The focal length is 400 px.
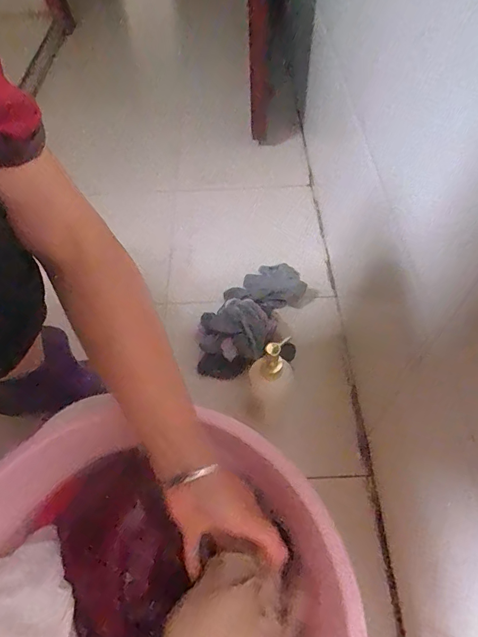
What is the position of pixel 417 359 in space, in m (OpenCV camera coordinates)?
(0.265, 0.061, 0.586)

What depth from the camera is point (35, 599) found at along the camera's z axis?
368 millimetres

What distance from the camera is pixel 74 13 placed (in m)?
1.120

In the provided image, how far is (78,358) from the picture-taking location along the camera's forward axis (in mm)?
545

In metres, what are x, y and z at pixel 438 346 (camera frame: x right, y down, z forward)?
(0.288, 0.040, 0.570)

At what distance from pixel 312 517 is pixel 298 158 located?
74.4cm

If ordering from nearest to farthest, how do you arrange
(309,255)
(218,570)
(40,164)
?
(40,164) → (218,570) → (309,255)

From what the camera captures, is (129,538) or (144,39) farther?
(144,39)

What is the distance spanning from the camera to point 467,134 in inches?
15.53

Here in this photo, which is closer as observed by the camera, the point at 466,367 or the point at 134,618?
the point at 134,618

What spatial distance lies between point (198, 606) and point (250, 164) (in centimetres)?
80.2

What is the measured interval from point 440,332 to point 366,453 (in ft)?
0.669

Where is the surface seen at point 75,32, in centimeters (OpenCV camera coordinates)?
(-45.9, -80.4, 113.4)

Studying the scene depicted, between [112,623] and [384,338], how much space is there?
50.0 centimetres

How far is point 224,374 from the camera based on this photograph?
61.1cm

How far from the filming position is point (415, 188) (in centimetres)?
60.3

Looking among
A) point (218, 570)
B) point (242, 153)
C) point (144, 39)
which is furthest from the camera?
point (144, 39)

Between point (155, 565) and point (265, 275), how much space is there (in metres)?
0.466

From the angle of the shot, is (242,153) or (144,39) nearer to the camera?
(242,153)

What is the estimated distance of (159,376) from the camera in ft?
1.068

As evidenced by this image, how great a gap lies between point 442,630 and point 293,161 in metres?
0.834

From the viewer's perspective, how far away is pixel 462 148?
42.8cm

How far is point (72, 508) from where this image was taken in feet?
1.487
